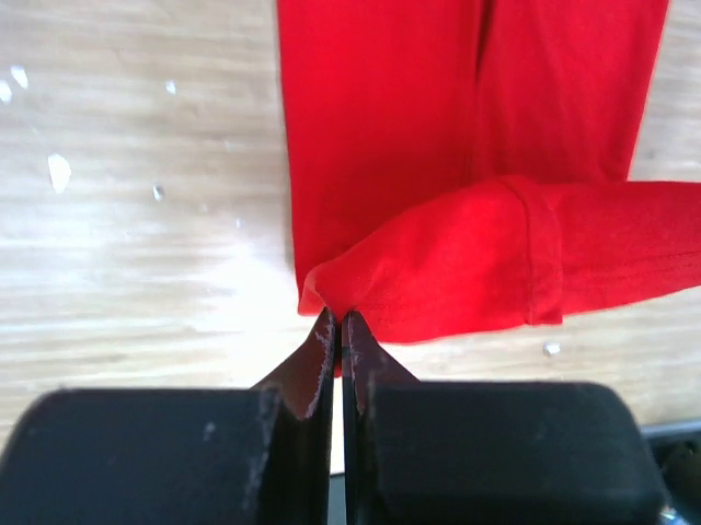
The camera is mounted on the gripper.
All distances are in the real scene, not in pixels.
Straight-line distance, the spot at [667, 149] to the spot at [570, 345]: 158 millimetres.
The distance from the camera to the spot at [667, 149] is 299 millimetres.
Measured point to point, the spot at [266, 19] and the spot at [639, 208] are 195 millimetres apart.
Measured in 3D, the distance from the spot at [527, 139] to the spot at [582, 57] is 58 millimetres.
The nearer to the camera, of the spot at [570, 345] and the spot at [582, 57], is the spot at [582, 57].
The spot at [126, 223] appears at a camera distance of 230 millimetres.
